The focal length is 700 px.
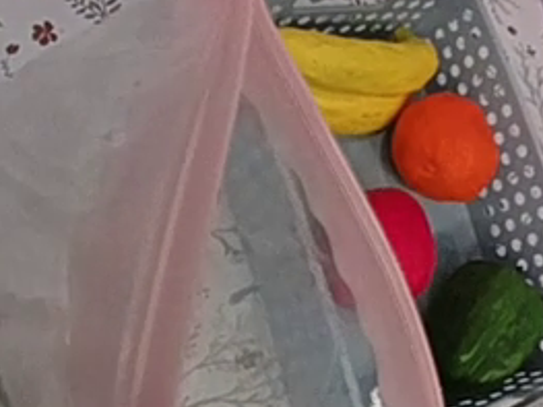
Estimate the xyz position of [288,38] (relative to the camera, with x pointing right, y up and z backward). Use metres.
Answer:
(0.011, 0.099, -0.416)

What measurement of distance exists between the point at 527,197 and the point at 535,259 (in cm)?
4.3

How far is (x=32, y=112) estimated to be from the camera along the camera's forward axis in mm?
388

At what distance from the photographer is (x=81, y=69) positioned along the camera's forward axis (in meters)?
0.410

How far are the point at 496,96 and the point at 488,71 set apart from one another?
0.73 inches

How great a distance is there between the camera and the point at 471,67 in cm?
49.4

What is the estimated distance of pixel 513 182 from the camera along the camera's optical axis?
0.482m

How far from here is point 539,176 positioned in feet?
1.520

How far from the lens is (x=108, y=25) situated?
16.95 inches

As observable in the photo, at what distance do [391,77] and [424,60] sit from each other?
0.037 metres

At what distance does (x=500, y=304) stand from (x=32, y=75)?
32.1 cm

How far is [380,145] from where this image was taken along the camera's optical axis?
19.67 inches

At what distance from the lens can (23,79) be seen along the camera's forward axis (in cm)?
39.1

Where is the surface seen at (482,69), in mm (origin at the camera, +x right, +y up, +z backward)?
(152, 96, -488)

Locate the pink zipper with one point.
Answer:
[184,186]
